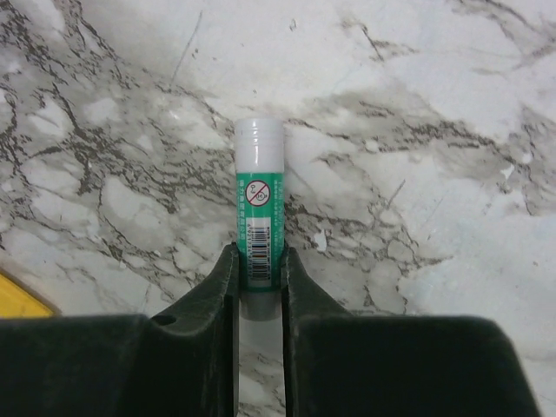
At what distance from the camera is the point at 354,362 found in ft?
0.10

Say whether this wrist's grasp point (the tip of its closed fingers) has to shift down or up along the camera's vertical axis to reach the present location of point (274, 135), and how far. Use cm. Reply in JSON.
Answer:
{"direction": "up", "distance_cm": 4.9}

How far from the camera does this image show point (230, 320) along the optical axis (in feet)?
0.25

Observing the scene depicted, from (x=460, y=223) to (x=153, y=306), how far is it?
145 mm

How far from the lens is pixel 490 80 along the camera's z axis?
0.14 meters

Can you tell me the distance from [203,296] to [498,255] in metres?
0.13

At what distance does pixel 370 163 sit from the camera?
0.489ft

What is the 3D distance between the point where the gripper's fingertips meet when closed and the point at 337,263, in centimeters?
3.2

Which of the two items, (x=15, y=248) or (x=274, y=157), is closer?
(x=274, y=157)

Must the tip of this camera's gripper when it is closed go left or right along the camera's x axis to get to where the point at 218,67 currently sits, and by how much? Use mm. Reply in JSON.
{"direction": "left", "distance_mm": 21}

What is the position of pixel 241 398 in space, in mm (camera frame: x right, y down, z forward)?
(-11, 52, 93)

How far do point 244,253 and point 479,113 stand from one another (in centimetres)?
11.7

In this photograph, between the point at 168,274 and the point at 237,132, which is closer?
the point at 237,132

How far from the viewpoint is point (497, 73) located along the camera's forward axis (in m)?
0.14

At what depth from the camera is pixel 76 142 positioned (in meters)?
0.15

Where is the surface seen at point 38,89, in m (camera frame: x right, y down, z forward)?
(-0.108, -0.054, 0.150)

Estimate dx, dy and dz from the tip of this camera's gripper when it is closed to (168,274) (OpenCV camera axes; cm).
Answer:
(-4.6, 1.0, 0.8)

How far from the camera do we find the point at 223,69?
5.78 inches

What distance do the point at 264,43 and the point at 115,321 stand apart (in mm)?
139

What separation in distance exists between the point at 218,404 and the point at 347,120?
0.388 ft

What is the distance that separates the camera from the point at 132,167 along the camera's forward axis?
0.500 feet

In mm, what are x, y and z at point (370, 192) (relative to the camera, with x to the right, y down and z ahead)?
(40, -8, 150)

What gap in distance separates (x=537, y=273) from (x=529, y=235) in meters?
0.02

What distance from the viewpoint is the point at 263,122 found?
5.22 inches
